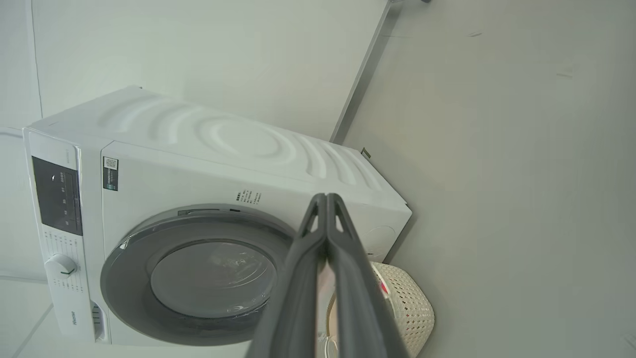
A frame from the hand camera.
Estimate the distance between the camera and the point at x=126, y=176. 43.3 centimetres.
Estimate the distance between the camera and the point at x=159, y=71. 83.2 centimetres.
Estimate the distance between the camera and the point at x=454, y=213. 55.6 centimetres.
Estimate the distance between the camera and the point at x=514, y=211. 43.8 centimetres.
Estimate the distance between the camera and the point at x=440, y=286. 54.2 centimetres.
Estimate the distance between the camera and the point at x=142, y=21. 74.3 centimetres.
